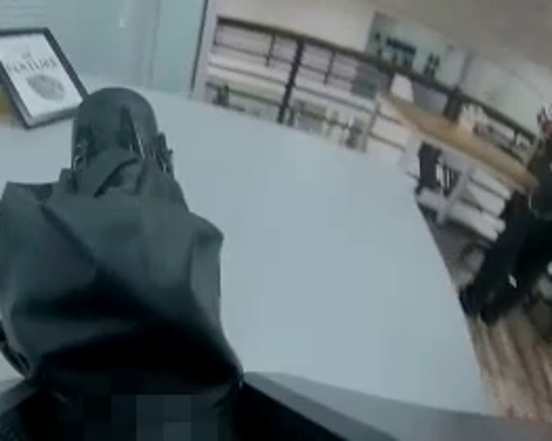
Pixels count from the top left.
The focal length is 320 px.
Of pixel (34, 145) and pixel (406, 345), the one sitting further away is pixel (34, 145).
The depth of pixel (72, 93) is 47.8 centimetres.
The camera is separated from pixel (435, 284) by 41.9 centimetres.
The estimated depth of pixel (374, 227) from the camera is 48.7 centimetres.
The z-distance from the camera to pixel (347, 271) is 37.1 centimetres.
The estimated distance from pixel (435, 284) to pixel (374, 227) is 11.5 centimetres.
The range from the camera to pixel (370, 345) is 29.1 centimetres.
